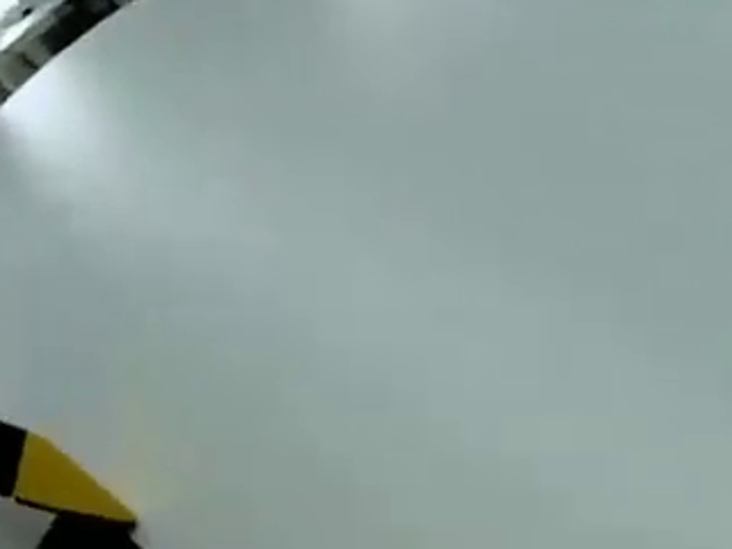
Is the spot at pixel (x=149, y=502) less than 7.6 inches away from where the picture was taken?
yes
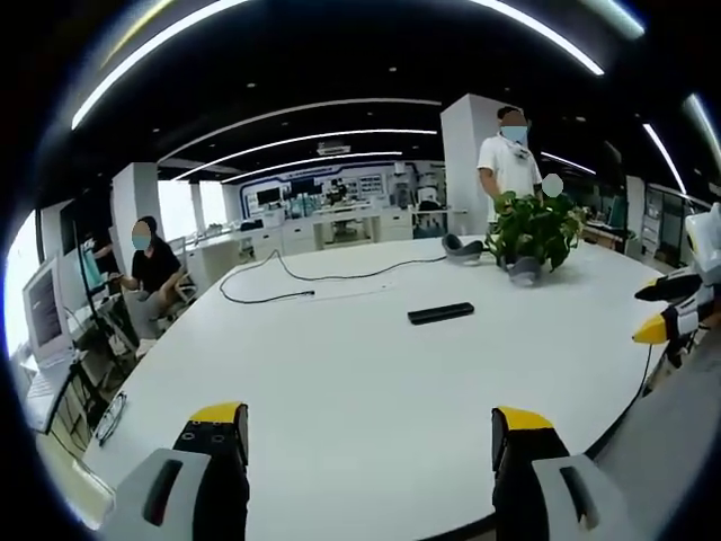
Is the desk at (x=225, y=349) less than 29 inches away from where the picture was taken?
yes
